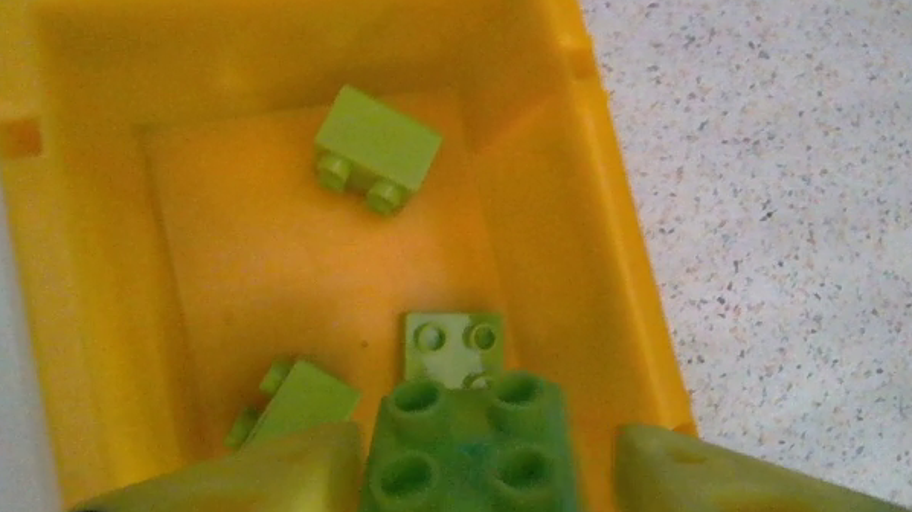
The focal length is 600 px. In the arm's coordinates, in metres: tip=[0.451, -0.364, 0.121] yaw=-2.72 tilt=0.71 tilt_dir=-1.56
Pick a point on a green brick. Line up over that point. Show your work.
Green brick: pixel (464, 473)
Going straight down, the gripper lands at: (486, 453)
Offset right in the picture: about -0.007 m
Offset up in the picture: about 0.000 m
Picture right, in the arm's axes = (cos(yaw), sin(yaw)) = (cos(-2.72), sin(-2.72)) = (-0.912, -0.409)
Picture up, in the arm's axes = (-sin(yaw), cos(yaw)) = (0.409, -0.912)
Move = offset right * picture right + offset up * picture up = -0.007 * (-0.912, -0.409) + 0.000 * (0.409, -0.912) = (0.006, 0.003) m
Goal = tip + move = (0.451, -0.364) + (0.006, 0.003) = (0.457, -0.361) m
Length of the move = sqrt(0.006^2 + 0.003^2) = 0.007 m
Already lined up (within 0.02 m)? 0.007 < 0.02, so yes
